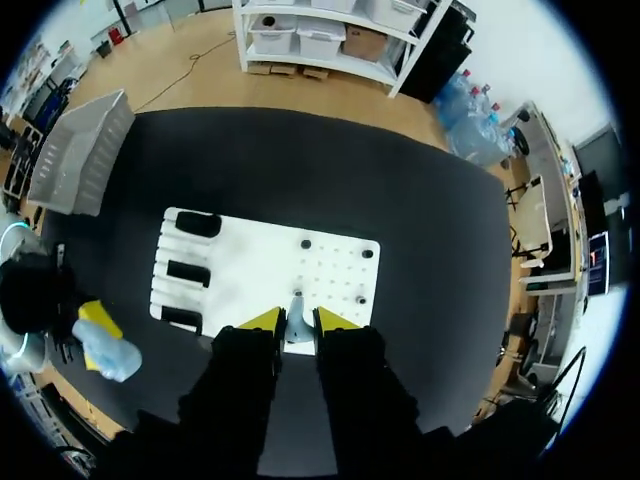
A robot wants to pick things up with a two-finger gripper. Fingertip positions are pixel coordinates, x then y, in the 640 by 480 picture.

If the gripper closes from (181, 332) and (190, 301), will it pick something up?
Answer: Yes

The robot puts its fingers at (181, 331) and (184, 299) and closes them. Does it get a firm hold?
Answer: Yes

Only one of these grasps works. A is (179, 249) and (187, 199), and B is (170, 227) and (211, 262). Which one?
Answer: A

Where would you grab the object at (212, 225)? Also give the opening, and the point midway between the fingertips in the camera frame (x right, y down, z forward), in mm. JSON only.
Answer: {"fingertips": [[198, 245], [207, 208]], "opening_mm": 49, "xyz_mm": [-130, -8, 241]}

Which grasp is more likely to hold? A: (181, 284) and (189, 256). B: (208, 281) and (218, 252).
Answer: A

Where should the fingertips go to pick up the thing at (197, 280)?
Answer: [[188, 288], [195, 255]]

